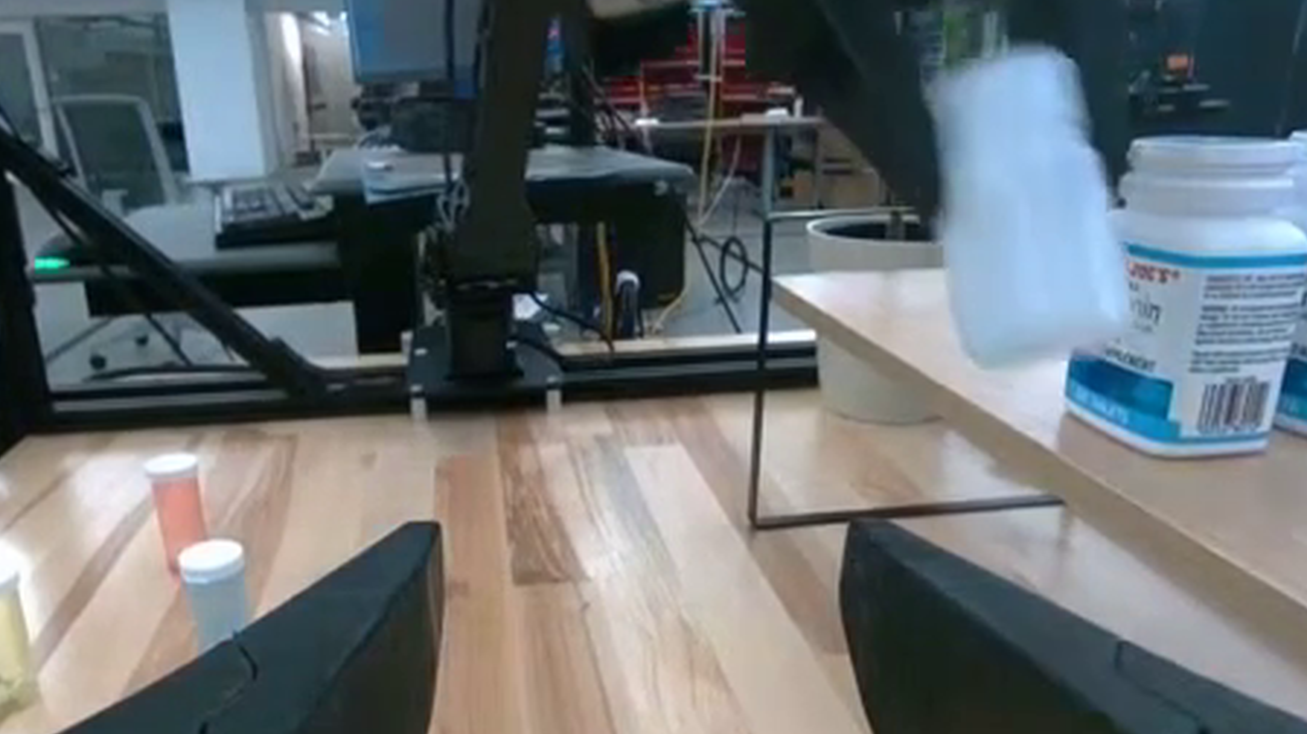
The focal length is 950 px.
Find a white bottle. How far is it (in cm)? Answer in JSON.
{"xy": [1171, 391], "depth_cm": 25.3}
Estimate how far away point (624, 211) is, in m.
1.20
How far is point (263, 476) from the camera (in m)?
0.66
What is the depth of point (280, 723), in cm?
6.2
